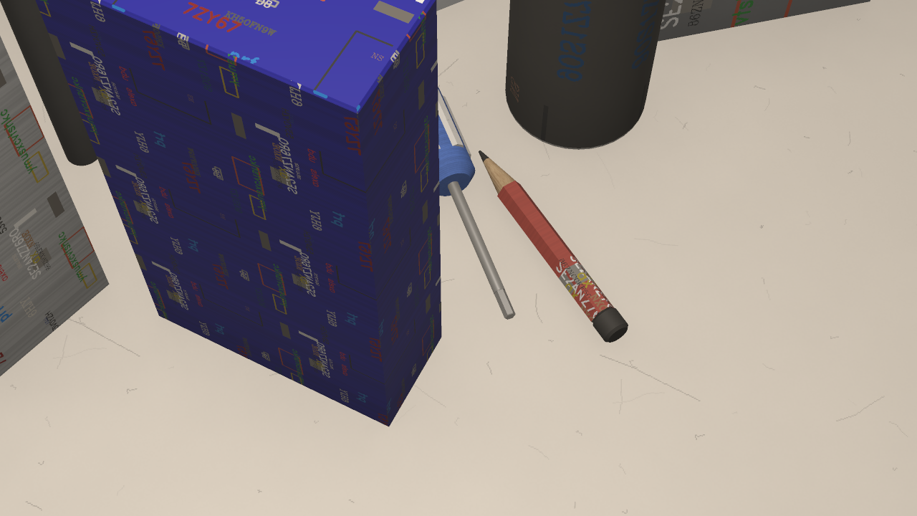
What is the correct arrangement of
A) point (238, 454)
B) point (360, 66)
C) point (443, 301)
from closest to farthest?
1. point (360, 66)
2. point (238, 454)
3. point (443, 301)

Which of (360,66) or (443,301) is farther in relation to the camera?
(443,301)

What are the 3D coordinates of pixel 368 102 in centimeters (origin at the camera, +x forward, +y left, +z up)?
(30.7, 2.0, 3.5)

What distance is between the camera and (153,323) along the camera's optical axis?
472 mm

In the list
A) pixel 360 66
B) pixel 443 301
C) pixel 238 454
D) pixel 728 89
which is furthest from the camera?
pixel 728 89

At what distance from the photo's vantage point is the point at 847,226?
0.493m

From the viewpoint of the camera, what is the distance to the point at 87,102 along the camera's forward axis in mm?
364

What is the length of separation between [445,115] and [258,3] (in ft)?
0.592

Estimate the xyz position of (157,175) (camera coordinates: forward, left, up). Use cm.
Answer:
(38.1, 8.3, 2.3)

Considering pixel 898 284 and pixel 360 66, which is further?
pixel 898 284

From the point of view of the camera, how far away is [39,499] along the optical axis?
0.440 metres

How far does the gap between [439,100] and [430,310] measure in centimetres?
9.4

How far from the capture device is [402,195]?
1.180ft

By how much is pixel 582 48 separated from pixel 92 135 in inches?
6.50

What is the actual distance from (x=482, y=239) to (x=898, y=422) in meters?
0.152

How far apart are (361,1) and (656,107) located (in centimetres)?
22.3

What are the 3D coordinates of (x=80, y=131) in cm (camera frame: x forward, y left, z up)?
(48.9, 13.5, 4.5)

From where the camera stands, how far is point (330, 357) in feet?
1.403

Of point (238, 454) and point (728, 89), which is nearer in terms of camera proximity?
point (238, 454)

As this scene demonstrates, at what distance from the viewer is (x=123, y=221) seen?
41.9cm

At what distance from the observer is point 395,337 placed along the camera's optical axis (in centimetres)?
41.3

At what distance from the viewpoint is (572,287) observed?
1.548 feet

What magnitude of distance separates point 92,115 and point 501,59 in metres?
0.202
